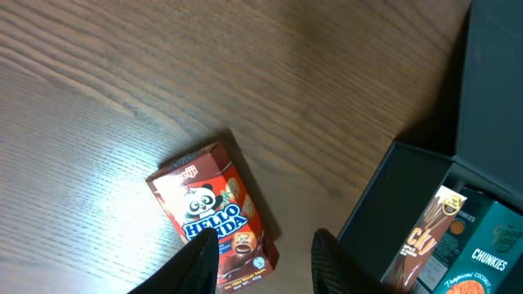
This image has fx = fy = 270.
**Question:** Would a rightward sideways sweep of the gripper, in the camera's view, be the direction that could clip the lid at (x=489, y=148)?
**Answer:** yes

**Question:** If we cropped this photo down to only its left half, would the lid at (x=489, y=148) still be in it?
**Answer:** no

